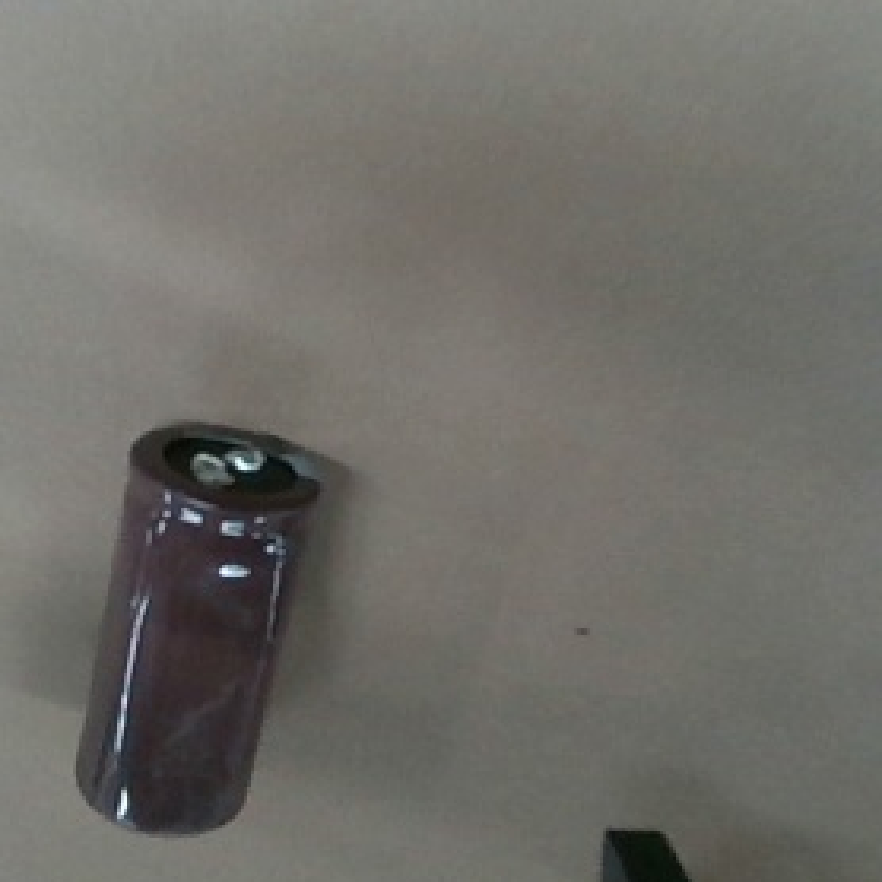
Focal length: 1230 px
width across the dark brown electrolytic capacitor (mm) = 28
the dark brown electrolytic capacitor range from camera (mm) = 184
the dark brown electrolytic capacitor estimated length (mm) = 66
